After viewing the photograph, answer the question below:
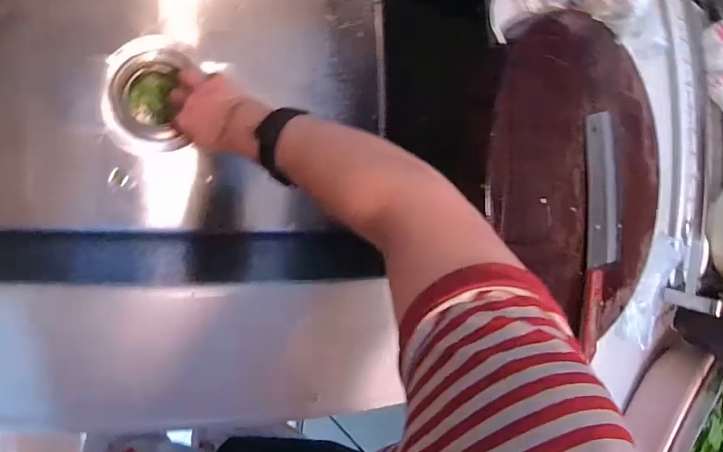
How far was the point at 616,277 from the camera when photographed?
22.53 inches

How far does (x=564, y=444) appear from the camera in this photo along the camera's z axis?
0.549 feet

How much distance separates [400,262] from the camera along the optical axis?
11.88 inches

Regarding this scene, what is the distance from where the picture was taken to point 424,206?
0.29m

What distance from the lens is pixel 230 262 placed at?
78.3cm

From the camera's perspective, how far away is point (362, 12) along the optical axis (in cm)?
63.3

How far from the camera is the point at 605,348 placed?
2.387 ft

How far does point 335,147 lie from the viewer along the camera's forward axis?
1.172ft

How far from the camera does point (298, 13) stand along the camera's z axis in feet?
1.97
